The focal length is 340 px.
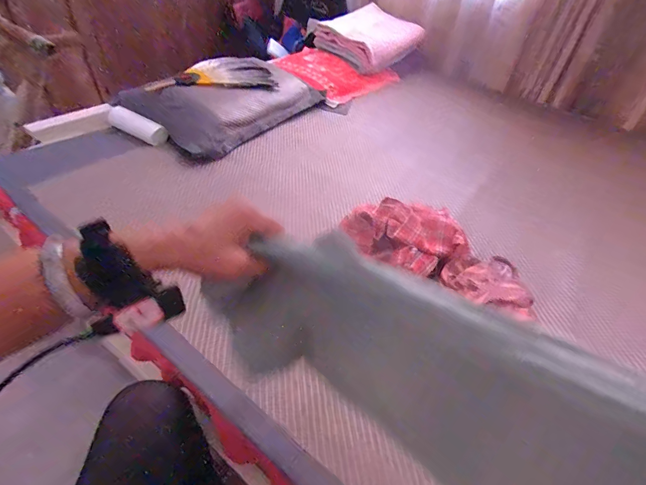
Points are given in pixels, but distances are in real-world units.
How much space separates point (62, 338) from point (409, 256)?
558 mm

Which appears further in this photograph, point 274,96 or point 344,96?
point 344,96

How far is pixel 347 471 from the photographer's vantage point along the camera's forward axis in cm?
45.6

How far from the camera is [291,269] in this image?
0.386 meters

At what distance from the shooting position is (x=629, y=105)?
141.6cm

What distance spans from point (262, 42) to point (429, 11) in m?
1.278

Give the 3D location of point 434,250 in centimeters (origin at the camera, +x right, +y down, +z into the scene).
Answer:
(24.0, 1.7, 73.3)

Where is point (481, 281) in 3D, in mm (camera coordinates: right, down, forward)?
(314, 78, 676)

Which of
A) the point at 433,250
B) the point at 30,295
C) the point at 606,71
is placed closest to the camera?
the point at 30,295

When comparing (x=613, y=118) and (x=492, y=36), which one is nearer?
(x=613, y=118)

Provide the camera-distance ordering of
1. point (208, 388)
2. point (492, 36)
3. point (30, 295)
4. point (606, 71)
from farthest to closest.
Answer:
1. point (492, 36)
2. point (606, 71)
3. point (208, 388)
4. point (30, 295)

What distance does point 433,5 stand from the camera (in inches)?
68.29

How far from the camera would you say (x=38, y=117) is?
93.8 cm

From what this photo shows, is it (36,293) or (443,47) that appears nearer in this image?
(36,293)

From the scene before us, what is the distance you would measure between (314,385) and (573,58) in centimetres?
178.5

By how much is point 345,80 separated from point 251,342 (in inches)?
53.37

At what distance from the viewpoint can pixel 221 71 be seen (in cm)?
113.9

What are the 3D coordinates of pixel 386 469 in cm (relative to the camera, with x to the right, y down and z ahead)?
(8.5, 30.2, 45.5)

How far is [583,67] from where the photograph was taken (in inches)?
57.57

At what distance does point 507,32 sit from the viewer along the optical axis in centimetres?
157.9

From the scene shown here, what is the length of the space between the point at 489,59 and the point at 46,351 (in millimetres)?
1985

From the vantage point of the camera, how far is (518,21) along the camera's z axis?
153.4cm

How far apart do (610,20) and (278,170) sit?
4.757 feet
